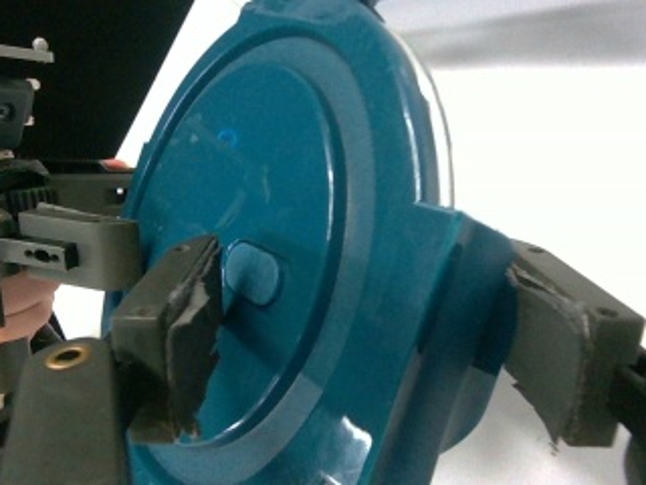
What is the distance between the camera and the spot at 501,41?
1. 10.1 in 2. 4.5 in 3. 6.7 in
3
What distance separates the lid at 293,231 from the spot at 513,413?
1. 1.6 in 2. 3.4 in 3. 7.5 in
2
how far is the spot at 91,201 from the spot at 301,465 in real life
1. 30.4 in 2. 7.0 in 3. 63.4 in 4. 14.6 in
2
